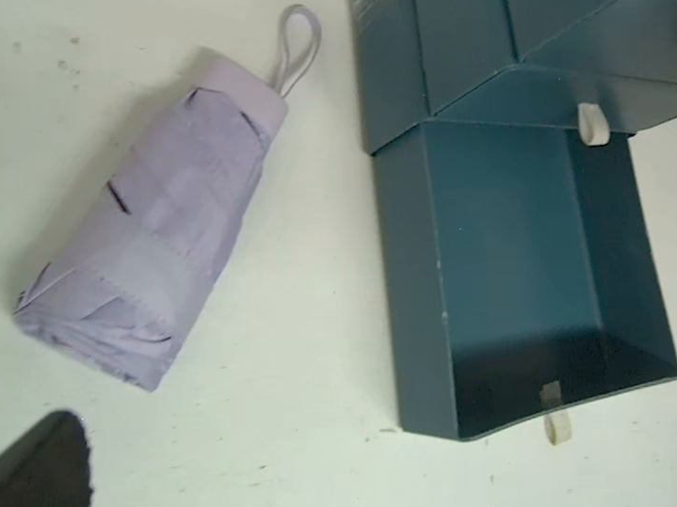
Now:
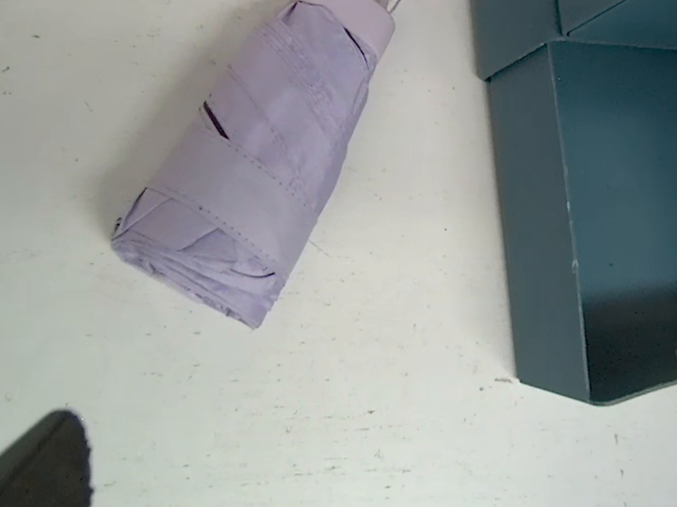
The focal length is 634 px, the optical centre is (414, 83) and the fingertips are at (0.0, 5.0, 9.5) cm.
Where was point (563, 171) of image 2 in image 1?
[434, 234]
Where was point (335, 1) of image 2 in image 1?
[233, 87]
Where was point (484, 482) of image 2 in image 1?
out of view
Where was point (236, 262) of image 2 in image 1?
[135, 328]
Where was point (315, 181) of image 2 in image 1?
[212, 250]
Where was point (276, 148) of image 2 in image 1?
[175, 222]
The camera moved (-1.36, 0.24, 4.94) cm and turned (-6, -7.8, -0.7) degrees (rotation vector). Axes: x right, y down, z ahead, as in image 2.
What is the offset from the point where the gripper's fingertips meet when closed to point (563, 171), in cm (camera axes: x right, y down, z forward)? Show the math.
Same point in image 1: (434, 234)
Lens distortion: small
Corrected for the turn = (434, 234) rotated by (6, 7.8, 0.7) degrees = (519, 167)
Parallax in x = 519 − 563 = -44 px
Pixels from centre = 519 − 414 = 105 px
Depth = (focal length × move right − pixels from centre × move ahead) / parallax = (634 × (-1.36) − 105 × 4.94) / (-44) = (-862.24 − 518.7) / (-44) = -1380.94 / (-44) = 31.4 cm
Right of the camera ≈ 7.4 cm
Down from the camera ≈ 4.1 cm
From the fingertips = (right, down, depth) − fingertips = (7.4, 4.1, 31.4) − (0.0, 5.0, 9.5) = (7.4, -0.9, 21.9) cm
Would closing now pinch that exact spot? no
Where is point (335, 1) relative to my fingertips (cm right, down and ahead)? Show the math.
Same point in image 1: (233, 87)
Lens distortion: small, but non-square pixels can throw off triangulation
Estimated depth ≈ 32.2 cm
Right of the camera ≈ -4.0 cm
Down from the camera ≈ -3.9 cm
From the fingertips = (right, down, depth) − fingertips = (-4.0, -3.9, 32.2) − (0.0, 5.0, 9.5) = (-4.0, -8.9, 22.7) cm
Would closing now pinch that exact spot? no
